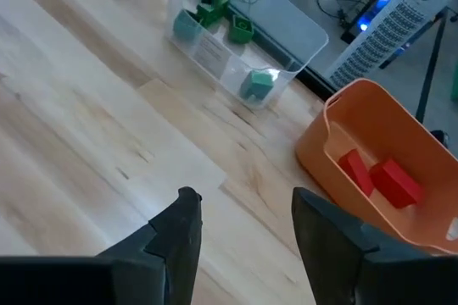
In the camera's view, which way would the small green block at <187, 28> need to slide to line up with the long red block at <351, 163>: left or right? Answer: right
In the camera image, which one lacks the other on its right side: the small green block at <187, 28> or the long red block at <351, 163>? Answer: the long red block
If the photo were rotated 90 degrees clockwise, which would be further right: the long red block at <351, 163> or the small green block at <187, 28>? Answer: the small green block
